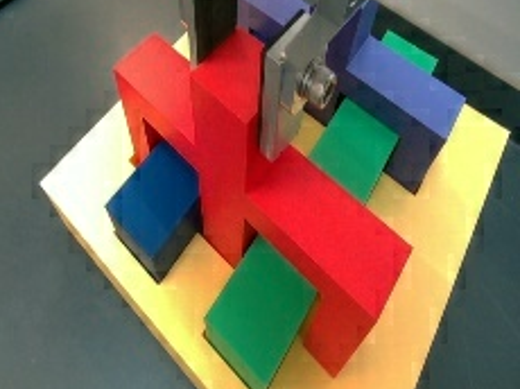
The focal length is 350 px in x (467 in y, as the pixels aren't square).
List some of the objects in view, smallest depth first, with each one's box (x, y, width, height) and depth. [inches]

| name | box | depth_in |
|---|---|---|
| blue block | [106, 142, 95, 138] | 7.5 |
| blue block | [326, 0, 140, 192] | 7.9 |
| green block | [310, 100, 88, 104] | 8.1 |
| green block | [382, 32, 57, 43] | 9.2 |

